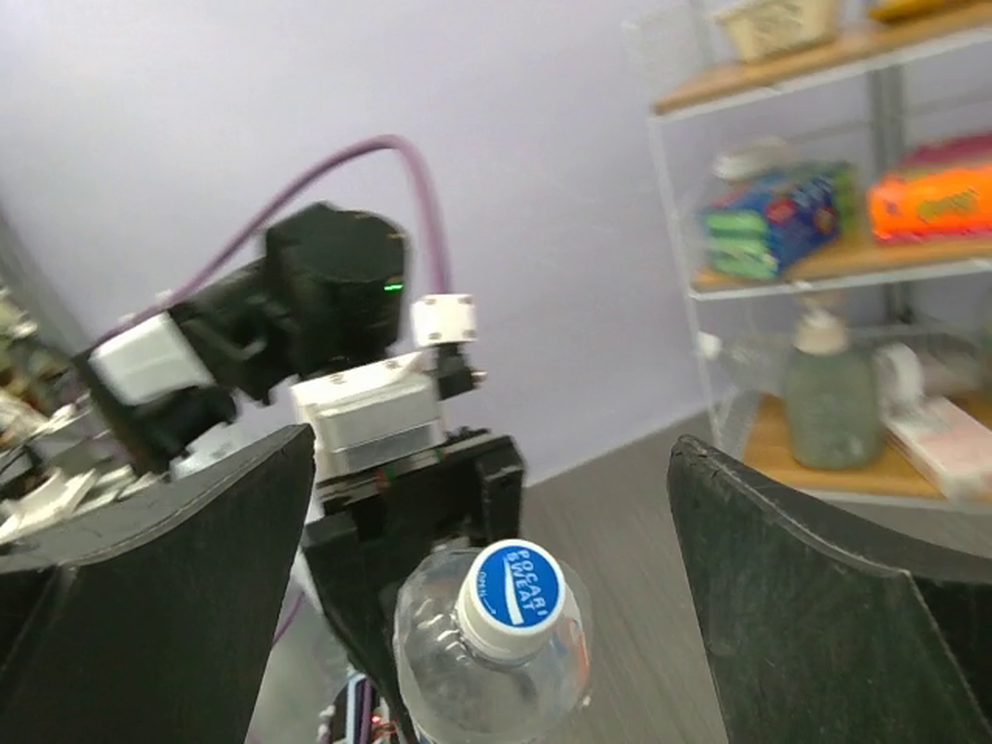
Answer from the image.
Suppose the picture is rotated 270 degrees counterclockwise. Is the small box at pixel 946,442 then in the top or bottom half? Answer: Bottom
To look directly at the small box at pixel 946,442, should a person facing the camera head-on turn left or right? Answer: Left
